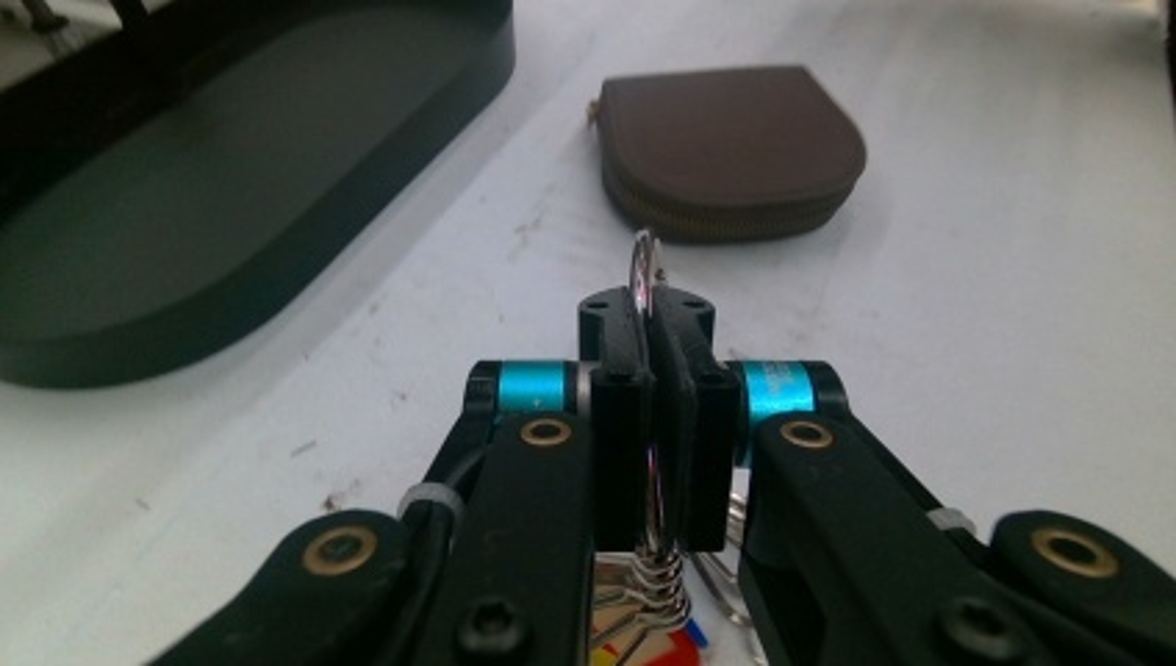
**Question:** Is the brown zip pouch or is the black tray the farther one from the camera? Answer in a sentence.
**Answer:** The more distant is the black tray.

